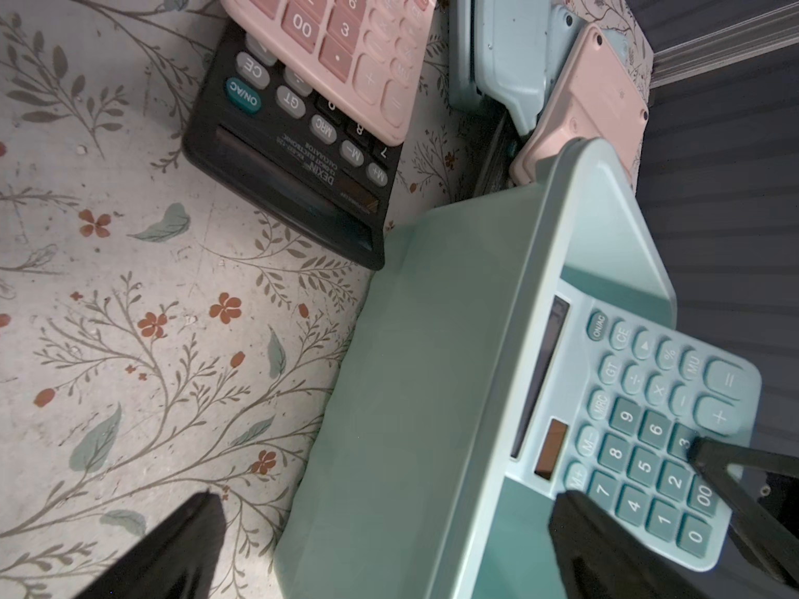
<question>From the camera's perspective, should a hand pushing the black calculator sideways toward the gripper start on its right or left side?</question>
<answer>Left.</answer>
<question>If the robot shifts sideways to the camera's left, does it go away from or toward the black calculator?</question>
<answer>Toward.</answer>
